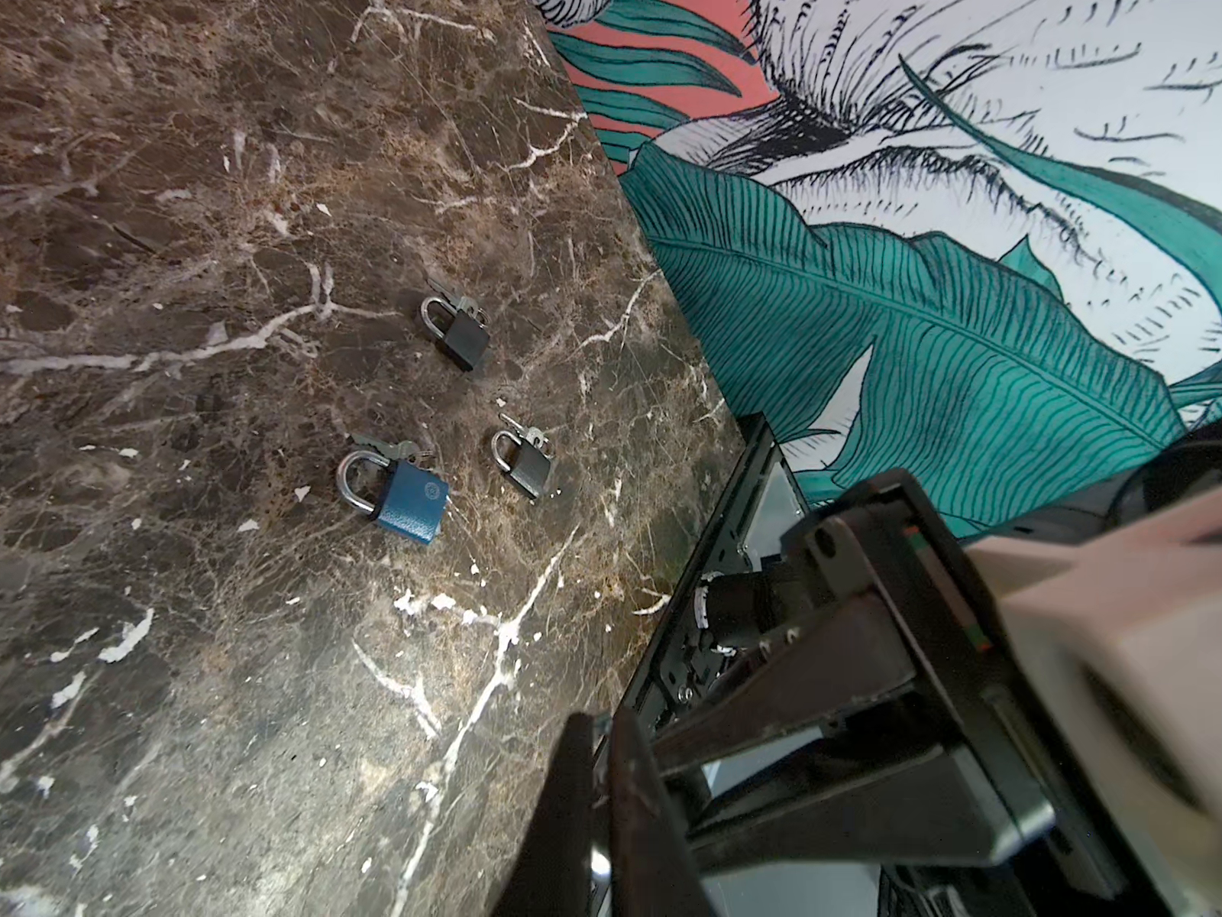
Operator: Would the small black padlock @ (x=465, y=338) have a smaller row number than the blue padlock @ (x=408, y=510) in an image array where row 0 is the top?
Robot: Yes
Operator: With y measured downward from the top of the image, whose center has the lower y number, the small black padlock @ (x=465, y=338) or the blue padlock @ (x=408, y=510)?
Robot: The small black padlock
